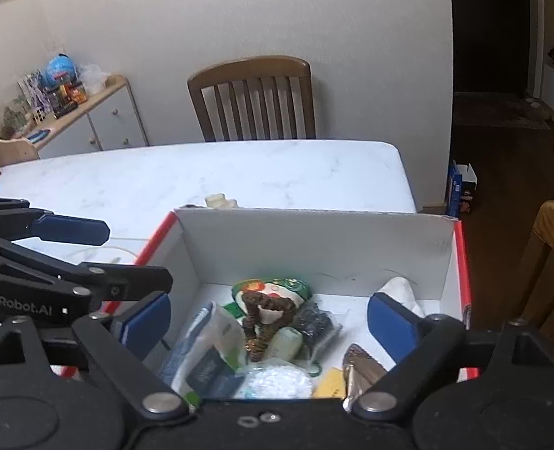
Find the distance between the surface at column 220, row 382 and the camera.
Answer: 30.7 cm
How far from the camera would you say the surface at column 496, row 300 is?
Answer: 116.8 cm
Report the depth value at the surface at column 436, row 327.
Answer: 8.7 cm
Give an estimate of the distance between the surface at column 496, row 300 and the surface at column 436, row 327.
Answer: 135.4 cm
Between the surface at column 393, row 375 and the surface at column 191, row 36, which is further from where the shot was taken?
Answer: the surface at column 191, row 36
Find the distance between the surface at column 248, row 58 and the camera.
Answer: 118.8 cm
